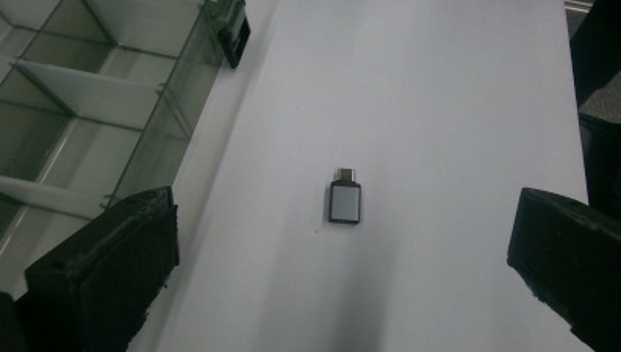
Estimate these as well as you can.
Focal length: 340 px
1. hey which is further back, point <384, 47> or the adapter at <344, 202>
point <384, 47>
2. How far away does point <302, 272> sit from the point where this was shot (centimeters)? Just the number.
15.2
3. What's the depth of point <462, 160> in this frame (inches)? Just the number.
6.9
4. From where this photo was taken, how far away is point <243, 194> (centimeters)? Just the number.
16.5
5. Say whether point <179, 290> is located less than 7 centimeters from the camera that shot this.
No.
